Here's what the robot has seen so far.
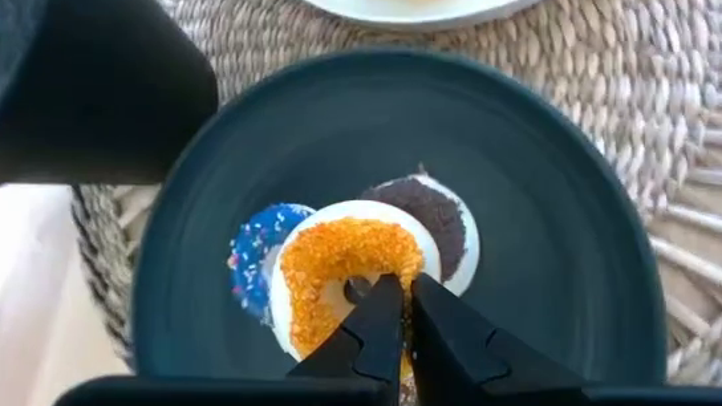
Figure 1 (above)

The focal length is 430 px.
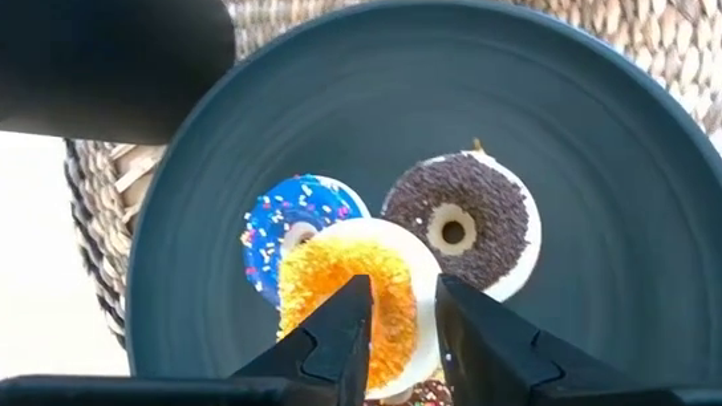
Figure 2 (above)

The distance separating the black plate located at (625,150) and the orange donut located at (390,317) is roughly 84mm.
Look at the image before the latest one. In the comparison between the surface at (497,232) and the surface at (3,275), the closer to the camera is the surface at (497,232).
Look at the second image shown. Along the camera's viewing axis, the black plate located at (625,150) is 125mm out.
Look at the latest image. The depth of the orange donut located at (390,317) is 103mm.
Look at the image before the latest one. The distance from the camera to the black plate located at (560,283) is 144mm.
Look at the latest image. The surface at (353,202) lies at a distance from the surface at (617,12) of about 110mm.
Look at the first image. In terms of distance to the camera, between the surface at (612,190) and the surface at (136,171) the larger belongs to the surface at (136,171).
